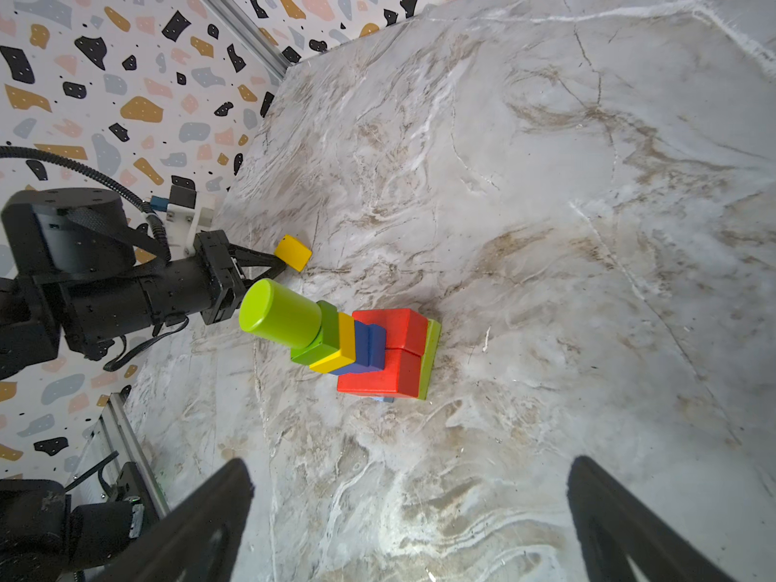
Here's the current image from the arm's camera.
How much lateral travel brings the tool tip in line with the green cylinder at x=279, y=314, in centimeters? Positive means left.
+6.9
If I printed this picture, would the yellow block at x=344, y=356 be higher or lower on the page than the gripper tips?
higher
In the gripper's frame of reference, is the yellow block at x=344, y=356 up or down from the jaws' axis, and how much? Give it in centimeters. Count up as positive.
-4.3
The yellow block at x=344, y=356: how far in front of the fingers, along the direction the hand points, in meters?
0.107
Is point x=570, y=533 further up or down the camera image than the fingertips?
down
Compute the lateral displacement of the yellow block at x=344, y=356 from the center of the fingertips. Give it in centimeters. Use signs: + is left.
+4.0
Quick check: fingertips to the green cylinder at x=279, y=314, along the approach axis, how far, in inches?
3.6
